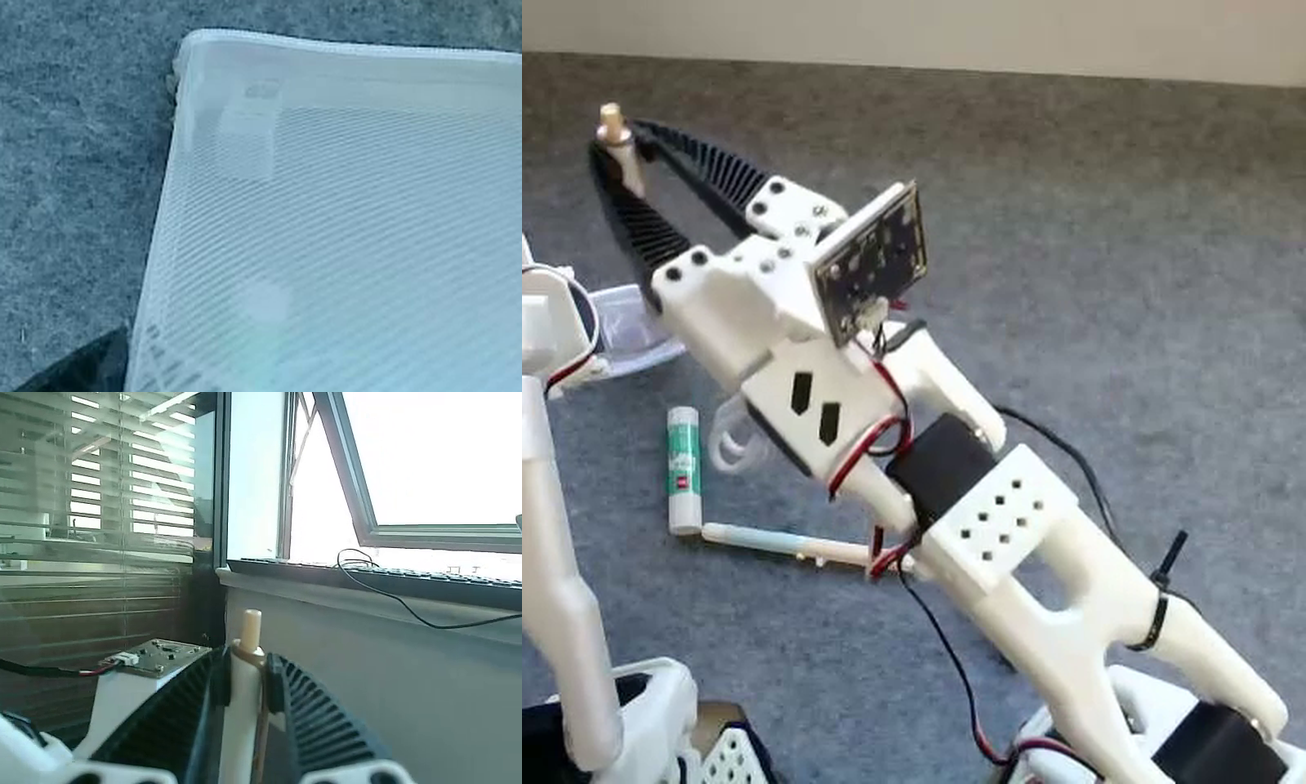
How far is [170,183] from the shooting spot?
264 mm

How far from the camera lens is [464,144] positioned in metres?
0.270

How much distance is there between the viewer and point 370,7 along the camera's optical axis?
0.281 meters

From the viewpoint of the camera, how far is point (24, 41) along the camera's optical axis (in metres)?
0.263

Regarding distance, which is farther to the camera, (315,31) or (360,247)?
(315,31)

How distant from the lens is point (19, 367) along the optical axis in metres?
0.252

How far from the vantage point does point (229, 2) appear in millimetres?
274

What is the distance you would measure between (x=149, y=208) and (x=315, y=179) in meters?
0.057

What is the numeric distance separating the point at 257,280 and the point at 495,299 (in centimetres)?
7.2

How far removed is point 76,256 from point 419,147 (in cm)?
12.1

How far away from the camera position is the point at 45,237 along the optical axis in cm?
25.7

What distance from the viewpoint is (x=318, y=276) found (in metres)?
0.248

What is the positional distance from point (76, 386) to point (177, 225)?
0.144 meters

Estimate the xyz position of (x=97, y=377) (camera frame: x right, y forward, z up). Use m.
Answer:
(-0.026, 0.119, -0.029)

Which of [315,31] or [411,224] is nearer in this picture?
[411,224]

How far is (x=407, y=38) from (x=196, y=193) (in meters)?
0.092

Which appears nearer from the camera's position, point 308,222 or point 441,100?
point 308,222

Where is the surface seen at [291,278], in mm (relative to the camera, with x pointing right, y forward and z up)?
(10, 250, -27)

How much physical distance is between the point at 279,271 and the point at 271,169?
35 millimetres

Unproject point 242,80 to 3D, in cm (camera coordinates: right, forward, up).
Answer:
(-0.7, 27.3, 4.1)

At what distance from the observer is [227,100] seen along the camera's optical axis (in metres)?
0.271
